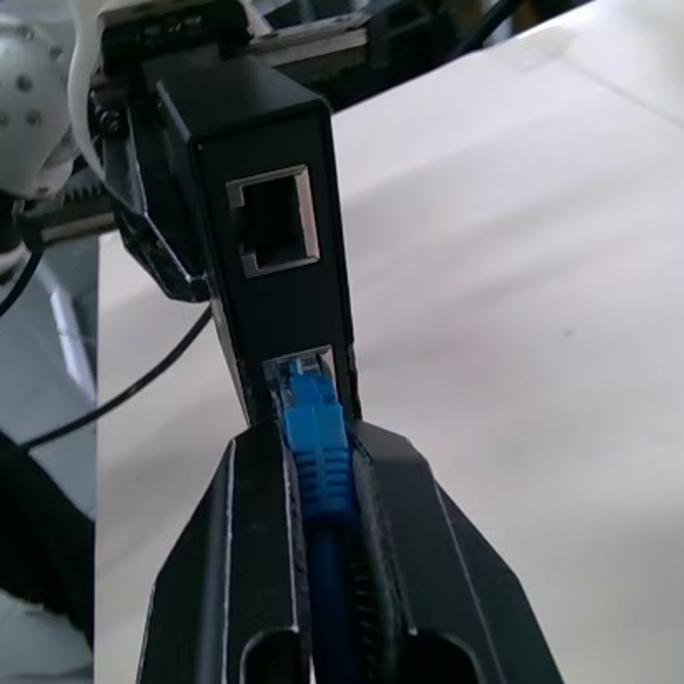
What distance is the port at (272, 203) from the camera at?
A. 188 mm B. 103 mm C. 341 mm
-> B
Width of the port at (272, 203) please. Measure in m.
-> 0.012 m
